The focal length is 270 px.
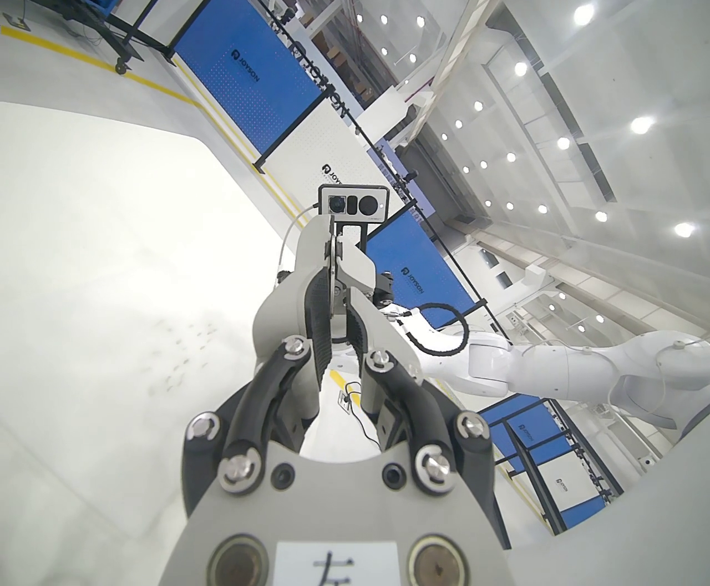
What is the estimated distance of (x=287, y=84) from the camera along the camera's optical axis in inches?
101.76

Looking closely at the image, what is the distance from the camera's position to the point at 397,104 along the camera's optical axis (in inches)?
234.25

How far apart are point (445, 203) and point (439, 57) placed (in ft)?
11.48

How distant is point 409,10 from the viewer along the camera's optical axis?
5.06 metres

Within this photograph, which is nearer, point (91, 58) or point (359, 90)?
point (91, 58)

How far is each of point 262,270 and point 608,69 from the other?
18.435 feet

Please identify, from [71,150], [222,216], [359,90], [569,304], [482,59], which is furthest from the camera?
[359,90]

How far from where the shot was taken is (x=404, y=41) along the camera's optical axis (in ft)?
19.41

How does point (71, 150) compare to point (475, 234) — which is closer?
point (71, 150)

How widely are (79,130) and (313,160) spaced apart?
2817 millimetres

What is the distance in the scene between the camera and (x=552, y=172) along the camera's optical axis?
17.417 feet

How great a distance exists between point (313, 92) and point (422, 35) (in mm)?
4831

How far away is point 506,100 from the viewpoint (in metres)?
5.07

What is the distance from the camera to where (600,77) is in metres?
3.40

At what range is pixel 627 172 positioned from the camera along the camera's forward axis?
4000 mm

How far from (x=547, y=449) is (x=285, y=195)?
5.08 meters

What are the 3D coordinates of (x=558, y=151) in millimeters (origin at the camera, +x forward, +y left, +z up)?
(4857, -4115, 2733)

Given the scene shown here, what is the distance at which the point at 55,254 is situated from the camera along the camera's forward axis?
0.24 metres

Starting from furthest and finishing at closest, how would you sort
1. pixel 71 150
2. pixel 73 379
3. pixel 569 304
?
pixel 569 304
pixel 71 150
pixel 73 379

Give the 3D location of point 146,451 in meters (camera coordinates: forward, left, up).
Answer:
(0.219, 0.173, -0.138)

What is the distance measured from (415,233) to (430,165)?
5644 millimetres

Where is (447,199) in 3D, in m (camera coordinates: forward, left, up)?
(7.672, -2.995, 2.722)
